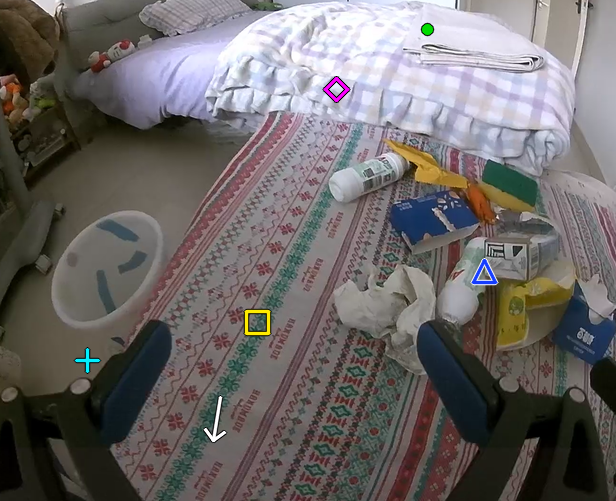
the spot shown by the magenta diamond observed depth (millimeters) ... 395
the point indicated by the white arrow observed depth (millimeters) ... 182
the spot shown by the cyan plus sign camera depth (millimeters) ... 506
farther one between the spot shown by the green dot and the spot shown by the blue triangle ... spot shown by the green dot
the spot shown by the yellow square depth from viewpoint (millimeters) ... 249
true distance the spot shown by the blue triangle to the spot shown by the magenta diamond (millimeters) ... 332
